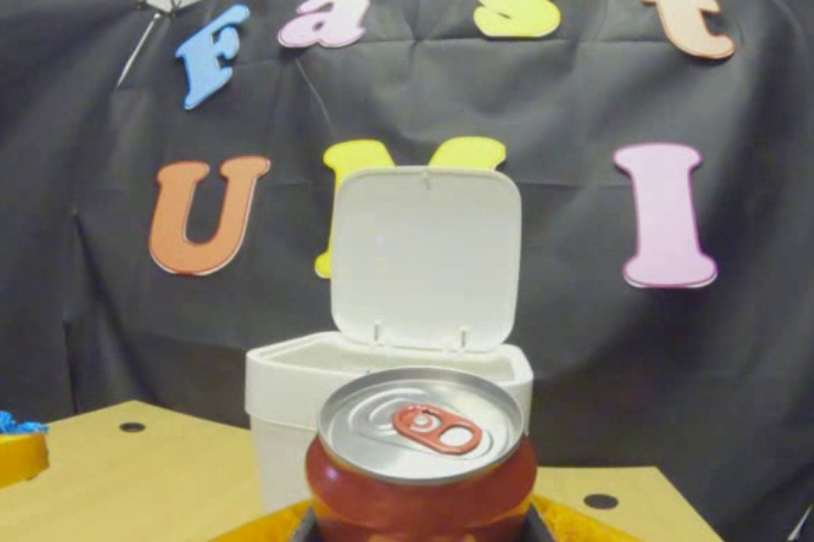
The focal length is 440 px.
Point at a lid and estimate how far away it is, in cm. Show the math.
Position in the image: (423, 219)
Opposite edges: (331, 255), (518, 261)
Span in pixels = sqrt((518 - 331)^2 + (261 - 255)^2) = 187 px
Physical span ≈ 19.1 cm
Distance = focal length * physical span / span in pixels = 440 * 19.1 / 187 = 44.9 cm
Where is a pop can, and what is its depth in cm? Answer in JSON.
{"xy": [423, 460], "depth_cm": 9.8}
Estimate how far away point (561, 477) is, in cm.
68.3
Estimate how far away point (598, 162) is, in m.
0.71
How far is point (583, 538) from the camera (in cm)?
10.3
